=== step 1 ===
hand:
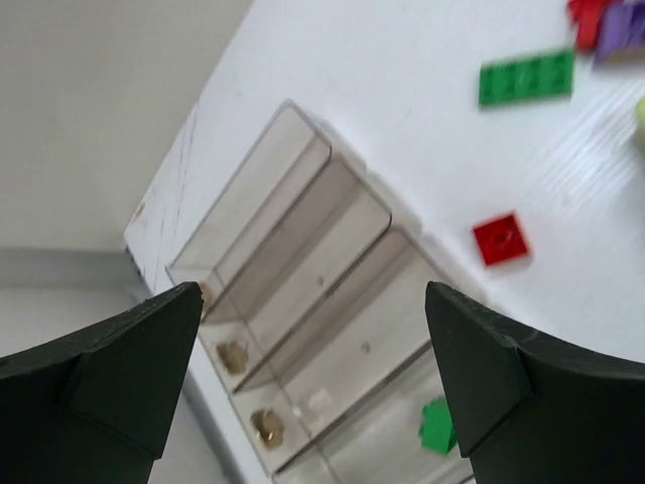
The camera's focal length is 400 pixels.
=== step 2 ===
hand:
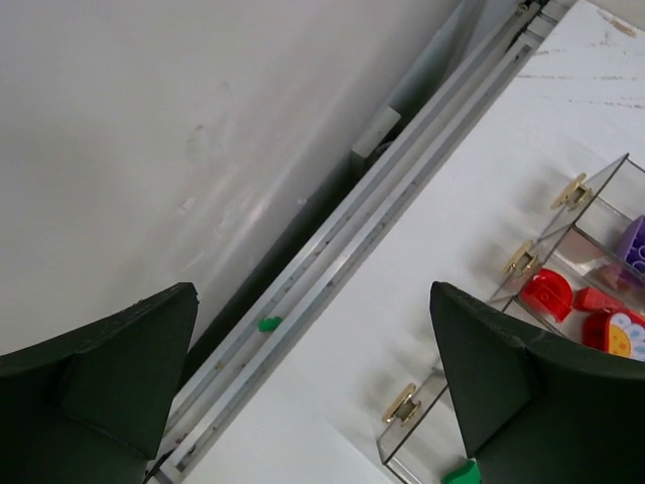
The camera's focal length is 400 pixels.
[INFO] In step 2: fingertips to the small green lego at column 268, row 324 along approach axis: 10.4 centimeters
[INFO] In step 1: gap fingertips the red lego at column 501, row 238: 18.4 centimeters
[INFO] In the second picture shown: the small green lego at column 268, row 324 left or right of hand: left
